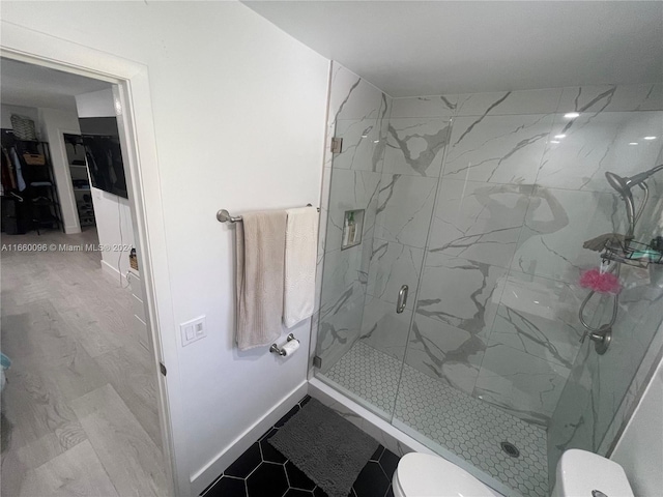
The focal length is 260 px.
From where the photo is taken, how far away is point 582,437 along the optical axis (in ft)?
4.58

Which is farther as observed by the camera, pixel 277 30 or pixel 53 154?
pixel 53 154

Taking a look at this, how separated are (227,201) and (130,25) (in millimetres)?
608

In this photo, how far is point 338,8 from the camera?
37.6 inches

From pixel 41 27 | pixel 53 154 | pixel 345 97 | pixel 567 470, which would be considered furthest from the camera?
pixel 53 154

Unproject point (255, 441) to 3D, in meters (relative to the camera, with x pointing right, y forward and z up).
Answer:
(-0.50, 1.69, -1.26)

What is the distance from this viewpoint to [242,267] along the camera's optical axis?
1269mm

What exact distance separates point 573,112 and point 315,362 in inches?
95.2

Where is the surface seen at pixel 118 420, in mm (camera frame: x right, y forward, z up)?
(-1437, 1748, -1164)

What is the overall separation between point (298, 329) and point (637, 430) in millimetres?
1651

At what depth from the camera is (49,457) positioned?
4.92 ft

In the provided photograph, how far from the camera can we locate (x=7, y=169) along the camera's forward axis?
14.7 ft

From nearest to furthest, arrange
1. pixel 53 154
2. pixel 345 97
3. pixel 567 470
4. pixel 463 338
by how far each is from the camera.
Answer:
pixel 567 470 → pixel 345 97 → pixel 463 338 → pixel 53 154

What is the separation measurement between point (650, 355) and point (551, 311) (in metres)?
0.69

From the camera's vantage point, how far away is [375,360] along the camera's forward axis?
7.97 feet

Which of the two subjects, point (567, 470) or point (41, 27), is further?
point (567, 470)

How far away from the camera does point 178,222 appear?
101 centimetres

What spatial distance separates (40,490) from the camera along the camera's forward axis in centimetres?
135

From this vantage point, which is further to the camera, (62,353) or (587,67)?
(62,353)

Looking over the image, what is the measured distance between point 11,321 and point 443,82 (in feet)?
14.5

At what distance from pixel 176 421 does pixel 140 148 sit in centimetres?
119

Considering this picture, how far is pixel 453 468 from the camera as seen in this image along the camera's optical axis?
1.17 m

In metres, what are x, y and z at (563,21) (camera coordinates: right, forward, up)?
(0.82, 0.92, 0.81)
